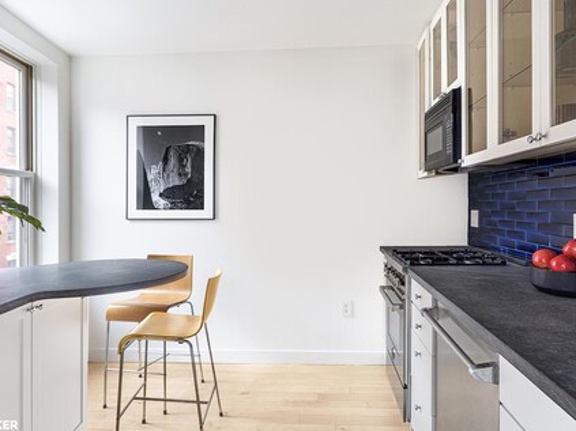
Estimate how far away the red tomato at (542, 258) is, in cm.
146.3
